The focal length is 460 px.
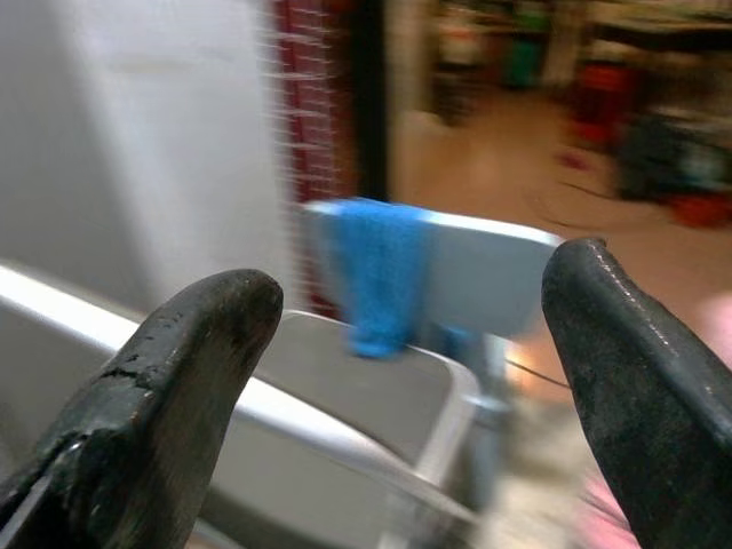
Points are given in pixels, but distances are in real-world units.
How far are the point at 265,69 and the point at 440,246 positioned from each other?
0.358m

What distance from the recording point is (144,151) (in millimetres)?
810

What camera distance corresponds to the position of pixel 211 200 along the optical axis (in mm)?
821

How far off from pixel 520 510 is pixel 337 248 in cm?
65.3

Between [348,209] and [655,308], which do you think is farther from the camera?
[348,209]

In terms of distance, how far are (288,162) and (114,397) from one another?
69.8 centimetres

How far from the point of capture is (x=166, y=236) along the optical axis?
2.886 ft

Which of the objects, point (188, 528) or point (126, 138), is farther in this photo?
point (126, 138)

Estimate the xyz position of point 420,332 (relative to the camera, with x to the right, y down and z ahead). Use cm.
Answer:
(8.4, 9.8, 69.2)

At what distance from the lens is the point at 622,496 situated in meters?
0.072

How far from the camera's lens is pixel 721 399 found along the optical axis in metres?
0.057

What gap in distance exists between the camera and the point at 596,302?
7.9 centimetres

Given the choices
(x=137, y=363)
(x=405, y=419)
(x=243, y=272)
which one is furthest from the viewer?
(x=405, y=419)

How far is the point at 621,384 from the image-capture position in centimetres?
7.2

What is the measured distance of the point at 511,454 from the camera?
100.4cm

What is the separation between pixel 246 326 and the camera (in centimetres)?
8.8

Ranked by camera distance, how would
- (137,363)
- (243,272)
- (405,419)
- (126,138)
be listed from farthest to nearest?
(126,138)
(405,419)
(243,272)
(137,363)

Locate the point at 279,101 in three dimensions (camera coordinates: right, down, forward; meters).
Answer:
(-0.125, -0.244, 0.679)

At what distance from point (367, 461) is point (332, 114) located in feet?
1.817

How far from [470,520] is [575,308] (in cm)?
93.8

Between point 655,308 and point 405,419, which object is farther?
point 405,419

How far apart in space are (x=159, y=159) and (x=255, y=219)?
0.199 m

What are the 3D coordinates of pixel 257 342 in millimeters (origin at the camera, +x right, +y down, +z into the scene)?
(-22, 16, 96)
